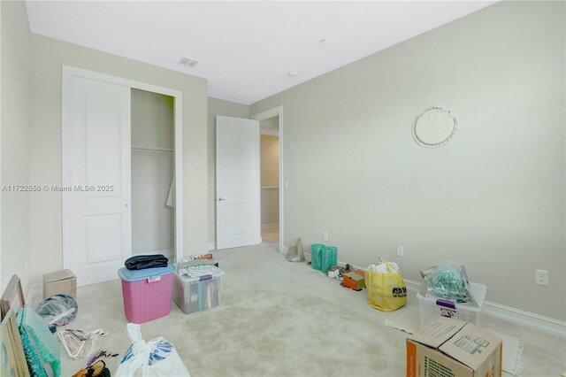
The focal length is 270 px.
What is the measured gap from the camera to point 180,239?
3.74m

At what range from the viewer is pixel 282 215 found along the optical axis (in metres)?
4.46

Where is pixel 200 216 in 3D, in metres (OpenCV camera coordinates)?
(-1.22, 0.41, 3.94)

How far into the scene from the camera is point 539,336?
2.01 metres

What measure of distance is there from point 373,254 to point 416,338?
1.82 meters

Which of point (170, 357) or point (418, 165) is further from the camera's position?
point (418, 165)

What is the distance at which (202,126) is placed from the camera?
394cm

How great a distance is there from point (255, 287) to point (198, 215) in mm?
1513

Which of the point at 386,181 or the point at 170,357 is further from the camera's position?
the point at 386,181

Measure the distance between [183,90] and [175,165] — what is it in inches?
41.6

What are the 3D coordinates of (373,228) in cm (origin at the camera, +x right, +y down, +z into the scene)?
(110, 49, 322)

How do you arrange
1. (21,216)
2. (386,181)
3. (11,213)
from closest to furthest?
(11,213)
(21,216)
(386,181)

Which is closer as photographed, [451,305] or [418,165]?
[451,305]

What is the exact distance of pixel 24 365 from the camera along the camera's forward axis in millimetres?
1259

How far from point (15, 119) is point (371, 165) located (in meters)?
3.27

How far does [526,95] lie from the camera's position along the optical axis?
2156 millimetres

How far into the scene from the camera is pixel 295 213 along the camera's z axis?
168 inches

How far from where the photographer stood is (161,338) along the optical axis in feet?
4.51

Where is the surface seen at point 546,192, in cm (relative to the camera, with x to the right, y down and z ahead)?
(205, 3, 208)

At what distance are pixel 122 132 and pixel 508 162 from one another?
403cm

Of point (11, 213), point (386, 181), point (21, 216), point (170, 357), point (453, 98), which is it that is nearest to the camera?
point (170, 357)

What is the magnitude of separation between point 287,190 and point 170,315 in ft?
8.41

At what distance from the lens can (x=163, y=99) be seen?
4.09 m
